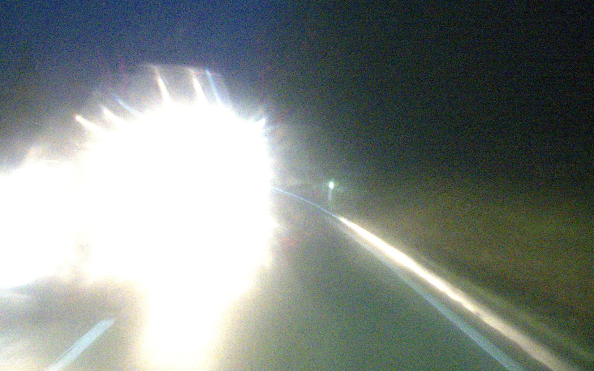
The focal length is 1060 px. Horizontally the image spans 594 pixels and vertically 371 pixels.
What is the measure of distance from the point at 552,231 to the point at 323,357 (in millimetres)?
9493

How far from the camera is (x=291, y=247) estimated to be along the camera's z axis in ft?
64.0

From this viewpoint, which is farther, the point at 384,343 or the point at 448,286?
the point at 448,286

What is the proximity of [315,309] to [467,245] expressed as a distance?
912cm

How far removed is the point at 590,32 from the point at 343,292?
47.8 feet

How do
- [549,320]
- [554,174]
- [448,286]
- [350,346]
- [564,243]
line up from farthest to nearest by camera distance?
1. [554,174]
2. [564,243]
3. [448,286]
4. [549,320]
5. [350,346]

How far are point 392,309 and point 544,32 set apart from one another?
19.8m

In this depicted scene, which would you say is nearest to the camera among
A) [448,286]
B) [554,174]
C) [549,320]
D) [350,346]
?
[350,346]

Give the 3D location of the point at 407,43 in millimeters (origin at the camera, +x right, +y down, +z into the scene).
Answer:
(4846, -5950, 45748)

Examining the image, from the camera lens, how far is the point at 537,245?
17.0 m

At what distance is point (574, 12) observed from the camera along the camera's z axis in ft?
87.5

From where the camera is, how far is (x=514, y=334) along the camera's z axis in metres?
9.84

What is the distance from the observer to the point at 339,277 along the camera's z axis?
49.2 ft

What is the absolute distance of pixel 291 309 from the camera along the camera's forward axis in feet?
38.0

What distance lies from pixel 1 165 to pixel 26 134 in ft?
1.43

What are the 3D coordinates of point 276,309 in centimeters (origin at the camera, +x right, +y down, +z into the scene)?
(-20, 137, 1143)

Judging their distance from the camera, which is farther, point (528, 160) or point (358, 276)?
point (528, 160)

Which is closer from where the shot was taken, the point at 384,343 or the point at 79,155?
the point at 384,343

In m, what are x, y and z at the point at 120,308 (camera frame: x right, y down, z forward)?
(-1.89, 1.36, 11.47)

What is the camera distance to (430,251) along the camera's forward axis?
18.8 metres

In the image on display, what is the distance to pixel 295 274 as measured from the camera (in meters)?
15.2

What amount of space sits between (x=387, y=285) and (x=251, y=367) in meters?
5.98

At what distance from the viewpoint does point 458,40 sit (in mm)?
36110
